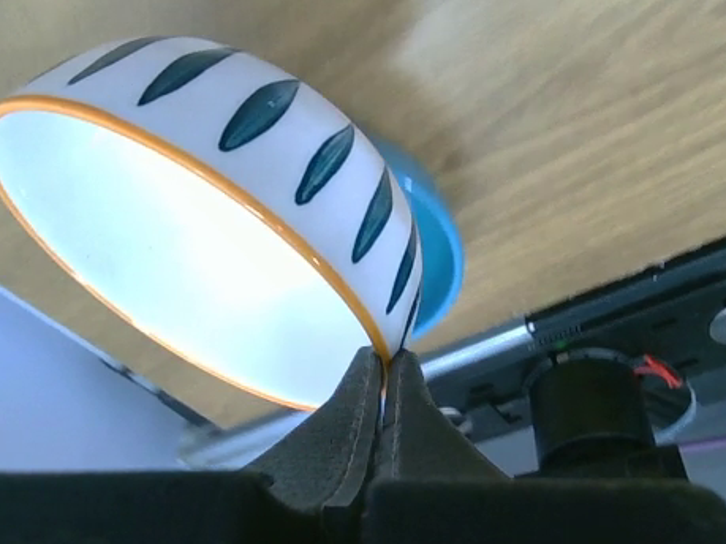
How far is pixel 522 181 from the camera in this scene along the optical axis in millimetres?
272

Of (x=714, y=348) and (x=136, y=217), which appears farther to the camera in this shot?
(x=714, y=348)

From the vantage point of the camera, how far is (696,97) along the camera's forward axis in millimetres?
236

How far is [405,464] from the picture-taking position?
79mm

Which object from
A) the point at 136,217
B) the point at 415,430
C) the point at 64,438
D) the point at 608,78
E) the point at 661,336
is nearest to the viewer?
the point at 415,430

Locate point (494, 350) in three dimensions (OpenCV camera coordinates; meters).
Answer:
(0.076, 0.045, 0.351)

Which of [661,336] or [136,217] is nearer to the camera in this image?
[136,217]

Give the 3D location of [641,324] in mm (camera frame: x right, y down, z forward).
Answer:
(153, 29, 327)

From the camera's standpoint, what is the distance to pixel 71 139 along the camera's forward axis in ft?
0.53

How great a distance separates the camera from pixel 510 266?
12.14 inches

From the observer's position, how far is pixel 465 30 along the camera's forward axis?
228 millimetres

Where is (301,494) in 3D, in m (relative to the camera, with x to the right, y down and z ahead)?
(-0.007, 0.024, 0.067)

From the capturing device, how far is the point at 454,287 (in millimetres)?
260

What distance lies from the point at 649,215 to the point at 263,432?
0.960 ft

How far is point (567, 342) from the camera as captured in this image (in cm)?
33.7

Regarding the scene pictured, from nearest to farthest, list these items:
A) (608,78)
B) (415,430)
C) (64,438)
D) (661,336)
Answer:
(415,430), (608,78), (661,336), (64,438)

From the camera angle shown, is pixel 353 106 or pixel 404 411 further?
pixel 353 106

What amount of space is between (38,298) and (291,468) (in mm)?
324

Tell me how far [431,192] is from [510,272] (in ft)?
0.28

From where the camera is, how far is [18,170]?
0.513 feet

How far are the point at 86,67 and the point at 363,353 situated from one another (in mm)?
81

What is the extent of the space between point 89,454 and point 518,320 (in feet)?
0.94

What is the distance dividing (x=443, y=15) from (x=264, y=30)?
0.219 feet
